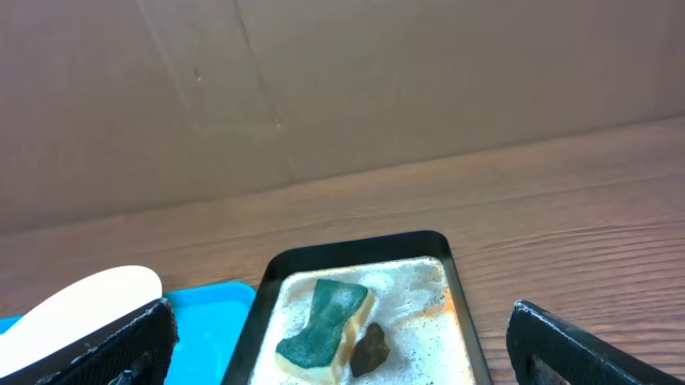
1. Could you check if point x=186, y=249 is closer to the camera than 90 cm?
Yes.
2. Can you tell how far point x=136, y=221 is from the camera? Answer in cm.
67.8 cm.
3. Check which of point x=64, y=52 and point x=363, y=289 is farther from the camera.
Point x=64, y=52.
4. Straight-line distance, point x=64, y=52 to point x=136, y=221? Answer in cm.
31.6 cm.
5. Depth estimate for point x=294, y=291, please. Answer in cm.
35.1 cm.
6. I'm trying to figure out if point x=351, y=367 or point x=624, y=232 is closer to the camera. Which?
Point x=351, y=367.
